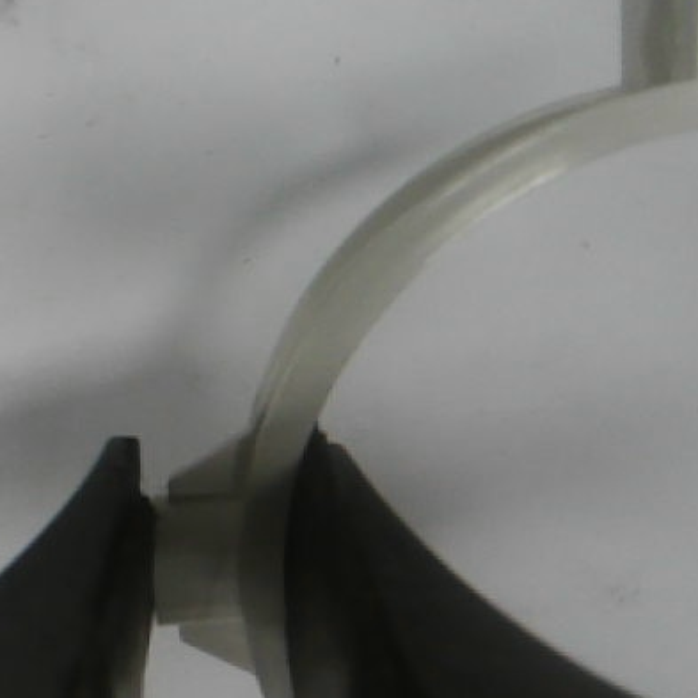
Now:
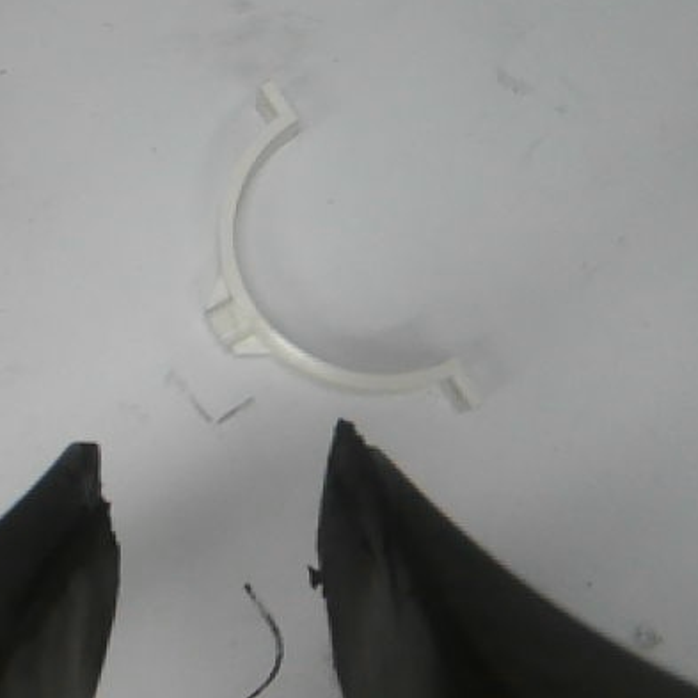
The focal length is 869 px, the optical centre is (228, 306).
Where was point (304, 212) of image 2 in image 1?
[530, 252]
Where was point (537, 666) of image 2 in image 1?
on the gripper
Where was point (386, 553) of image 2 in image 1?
on the gripper
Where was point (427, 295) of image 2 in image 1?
[664, 442]
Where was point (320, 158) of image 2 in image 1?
[585, 171]
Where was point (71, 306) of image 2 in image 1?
[115, 292]
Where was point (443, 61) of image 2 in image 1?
out of view
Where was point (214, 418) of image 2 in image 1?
hidden
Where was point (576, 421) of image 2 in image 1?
out of view
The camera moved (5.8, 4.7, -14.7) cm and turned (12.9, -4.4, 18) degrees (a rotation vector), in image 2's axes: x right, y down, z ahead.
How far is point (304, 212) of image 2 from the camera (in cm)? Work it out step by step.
Match in image 1: (530, 252)
Lens distortion: small
With the camera's turn undone = (530, 252) rotated by (-12.9, 4.4, -18) degrees = (604, 342)
Shift in x = 604 - 304 = 300 px
Pixels from centre = 604 - 228 = 376 px
Depth = (focal length * move right - pixels from centre * move ahead) / shift = (869 * 5.8 - 376 * (-14.7)) / 300 = (5040.2 - (-5527.2)) / 300 = 10567.4 / 300 = 35.2 cm
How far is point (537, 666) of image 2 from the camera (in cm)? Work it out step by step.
Match in image 1: it moves with the camera, so can't triangulate
Depth: about 6.9 cm
